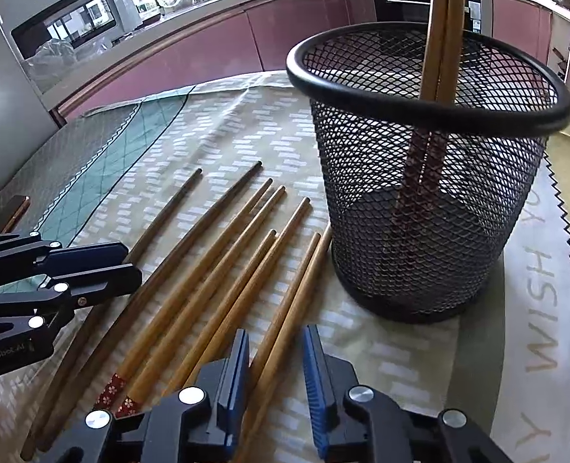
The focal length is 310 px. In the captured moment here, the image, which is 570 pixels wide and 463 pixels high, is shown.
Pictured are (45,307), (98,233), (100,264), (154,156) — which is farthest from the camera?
(154,156)

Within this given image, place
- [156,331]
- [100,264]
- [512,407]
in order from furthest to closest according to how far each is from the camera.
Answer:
[100,264]
[156,331]
[512,407]

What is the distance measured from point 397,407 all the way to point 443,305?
0.179 feet

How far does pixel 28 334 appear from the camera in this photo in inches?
3.51

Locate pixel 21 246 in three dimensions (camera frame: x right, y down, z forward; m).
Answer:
(-0.161, 0.004, 0.138)

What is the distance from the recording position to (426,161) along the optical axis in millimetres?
67

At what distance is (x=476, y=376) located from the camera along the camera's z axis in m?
0.095

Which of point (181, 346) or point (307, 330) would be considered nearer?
point (307, 330)

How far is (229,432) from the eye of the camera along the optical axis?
0.205 feet

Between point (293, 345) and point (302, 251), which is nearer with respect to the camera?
point (293, 345)

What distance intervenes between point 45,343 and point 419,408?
6.14 inches

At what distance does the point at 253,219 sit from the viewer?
178mm

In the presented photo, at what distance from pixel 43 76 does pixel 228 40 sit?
59.9cm

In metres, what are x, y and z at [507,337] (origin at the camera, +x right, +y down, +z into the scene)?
(0.096, 0.042, 0.101)

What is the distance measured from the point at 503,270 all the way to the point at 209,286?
147 millimetres

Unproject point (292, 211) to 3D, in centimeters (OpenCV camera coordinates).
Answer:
(0.4, -1.1, 17.5)

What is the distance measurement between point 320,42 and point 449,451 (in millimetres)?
130

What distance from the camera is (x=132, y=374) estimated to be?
12.6 cm

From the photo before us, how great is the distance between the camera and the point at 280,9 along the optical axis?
3.386 ft

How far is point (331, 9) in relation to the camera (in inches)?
55.33

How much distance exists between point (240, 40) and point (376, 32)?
3.261 ft

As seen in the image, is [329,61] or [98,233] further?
[98,233]

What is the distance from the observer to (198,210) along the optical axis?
19.4 centimetres
